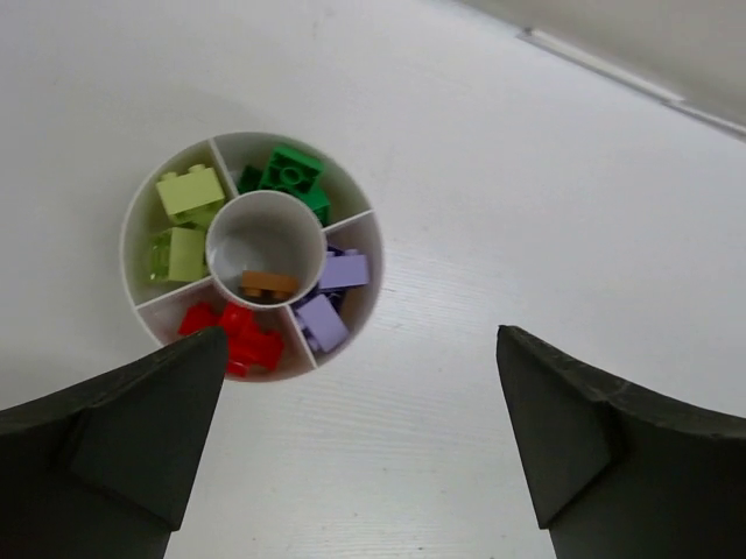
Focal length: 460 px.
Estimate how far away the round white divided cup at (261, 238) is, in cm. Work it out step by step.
Real size ≈ 6.8 cm
Edge pixels: (247, 194), (284, 305)
Size in pixels = √((284 − 247)² + (305 − 194)²) = 117 px
Distance from the camera = focal length × real size / size in pixels = 460 × 6.8 / 117 = 26.7 cm
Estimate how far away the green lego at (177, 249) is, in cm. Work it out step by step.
Real size ≈ 3.2 cm
Edge pixels: (177, 227), (177, 281)
Size in pixels = 281 − 227 = 54 px
Distance from the camera = focal length × real size / size in pixels = 460 × 3.2 / 54 = 27.3 cm
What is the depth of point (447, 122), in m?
0.42
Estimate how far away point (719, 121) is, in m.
0.54
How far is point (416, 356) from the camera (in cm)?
38.7
